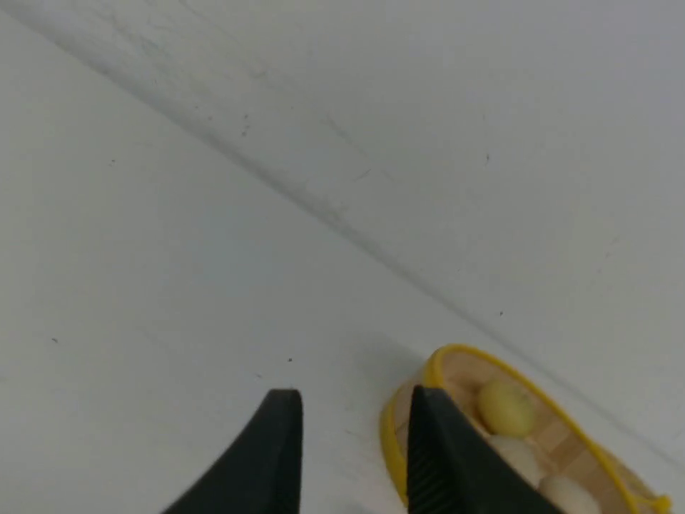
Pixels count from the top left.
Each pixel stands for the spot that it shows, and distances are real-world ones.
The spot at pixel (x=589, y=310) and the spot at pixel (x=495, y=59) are 36.1 centimetres apart.
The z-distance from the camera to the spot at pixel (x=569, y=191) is 80.9 centimetres.
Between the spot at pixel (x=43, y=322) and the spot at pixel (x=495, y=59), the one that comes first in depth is the spot at pixel (x=43, y=322).
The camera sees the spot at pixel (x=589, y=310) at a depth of 87.5 centimetres.
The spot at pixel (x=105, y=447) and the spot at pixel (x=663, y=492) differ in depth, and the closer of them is the spot at pixel (x=105, y=447).
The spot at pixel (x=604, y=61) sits 74.2 centimetres from the camera.
